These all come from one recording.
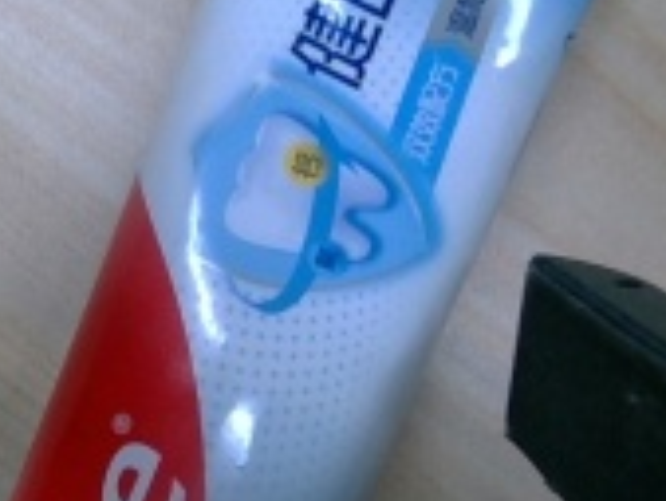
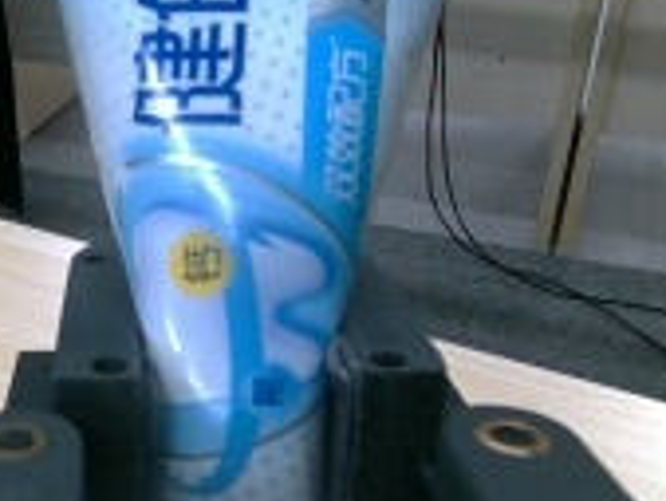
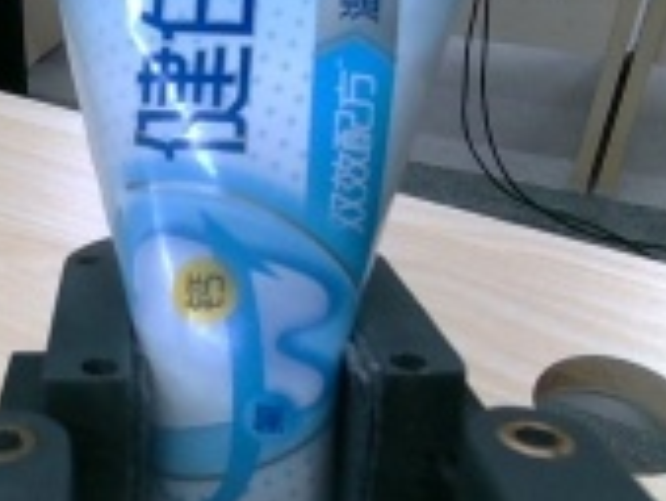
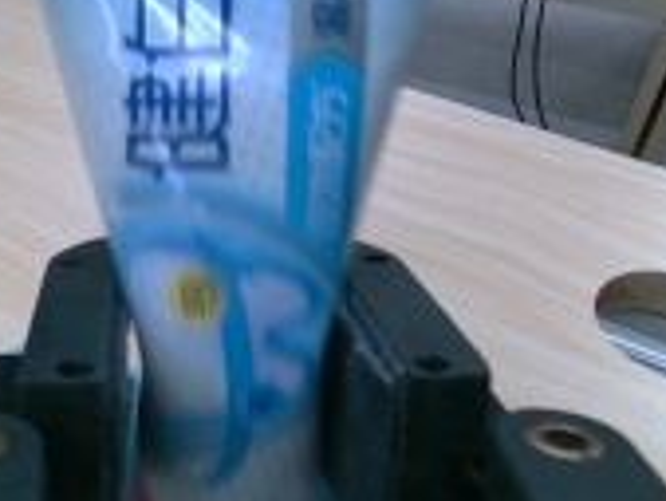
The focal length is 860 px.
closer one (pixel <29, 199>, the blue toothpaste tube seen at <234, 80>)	The blue toothpaste tube seen at <234, 80>
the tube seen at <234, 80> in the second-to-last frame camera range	79 mm
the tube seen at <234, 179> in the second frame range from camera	81 mm
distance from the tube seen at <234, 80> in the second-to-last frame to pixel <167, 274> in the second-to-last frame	19 mm
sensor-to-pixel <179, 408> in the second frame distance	82 mm
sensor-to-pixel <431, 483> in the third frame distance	82 mm
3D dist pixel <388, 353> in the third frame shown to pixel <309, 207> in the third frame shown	15 mm
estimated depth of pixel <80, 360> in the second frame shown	76 mm
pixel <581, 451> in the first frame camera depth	92 mm
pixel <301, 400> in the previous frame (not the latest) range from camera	84 mm
